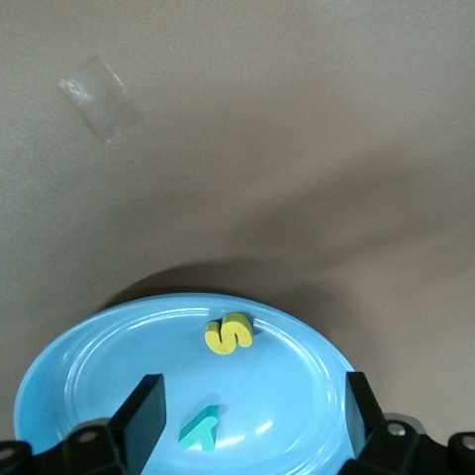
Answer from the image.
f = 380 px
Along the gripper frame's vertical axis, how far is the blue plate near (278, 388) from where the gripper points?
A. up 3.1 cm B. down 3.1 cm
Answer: B
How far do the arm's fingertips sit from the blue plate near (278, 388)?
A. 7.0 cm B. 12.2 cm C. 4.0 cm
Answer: A
